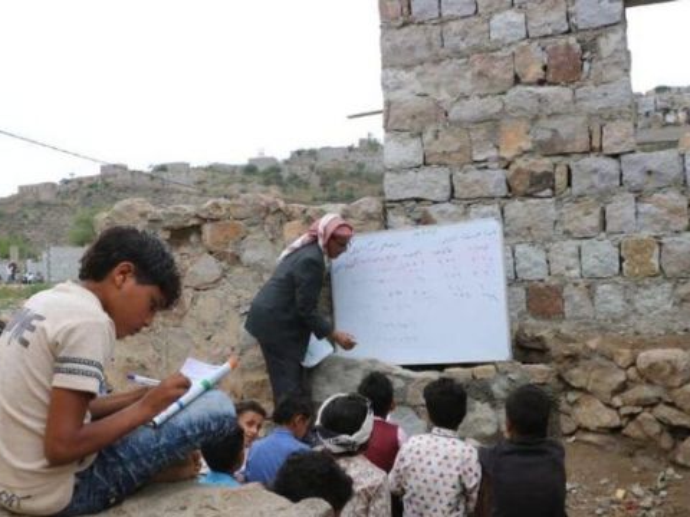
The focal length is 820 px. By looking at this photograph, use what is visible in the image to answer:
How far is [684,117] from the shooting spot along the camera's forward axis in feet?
24.3

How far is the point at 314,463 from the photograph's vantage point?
8.59ft

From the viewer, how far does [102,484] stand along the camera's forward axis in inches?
90.7

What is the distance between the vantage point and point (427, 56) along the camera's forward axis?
6100 mm

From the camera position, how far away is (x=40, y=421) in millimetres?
2122

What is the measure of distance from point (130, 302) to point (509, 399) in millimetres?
1841

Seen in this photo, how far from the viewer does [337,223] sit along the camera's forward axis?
5263 millimetres

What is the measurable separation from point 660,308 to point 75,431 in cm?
432

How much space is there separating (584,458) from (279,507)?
3396 mm

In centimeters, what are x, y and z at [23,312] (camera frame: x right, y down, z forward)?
(-86, 14, 217)

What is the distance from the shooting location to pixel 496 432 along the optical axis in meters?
5.09

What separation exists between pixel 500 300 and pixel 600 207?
0.99 meters

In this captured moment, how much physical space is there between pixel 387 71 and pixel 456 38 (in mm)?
563

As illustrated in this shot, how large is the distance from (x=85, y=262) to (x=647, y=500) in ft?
12.2

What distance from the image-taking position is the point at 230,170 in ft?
159

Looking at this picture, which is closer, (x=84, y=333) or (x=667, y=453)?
(x=84, y=333)

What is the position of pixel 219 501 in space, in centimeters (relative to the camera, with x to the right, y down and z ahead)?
(-36, 70, 234)

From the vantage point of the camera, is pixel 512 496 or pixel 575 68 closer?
pixel 512 496

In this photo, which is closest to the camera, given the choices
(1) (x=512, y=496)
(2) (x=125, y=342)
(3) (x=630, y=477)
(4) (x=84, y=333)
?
(4) (x=84, y=333)

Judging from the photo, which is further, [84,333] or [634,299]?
[634,299]

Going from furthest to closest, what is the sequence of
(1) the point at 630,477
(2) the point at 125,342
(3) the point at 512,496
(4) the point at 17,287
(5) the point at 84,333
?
(4) the point at 17,287
(2) the point at 125,342
(1) the point at 630,477
(3) the point at 512,496
(5) the point at 84,333

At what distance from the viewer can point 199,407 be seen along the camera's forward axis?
2.39 m

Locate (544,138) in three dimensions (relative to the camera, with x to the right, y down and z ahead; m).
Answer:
(1.39, -0.84, 5.77)
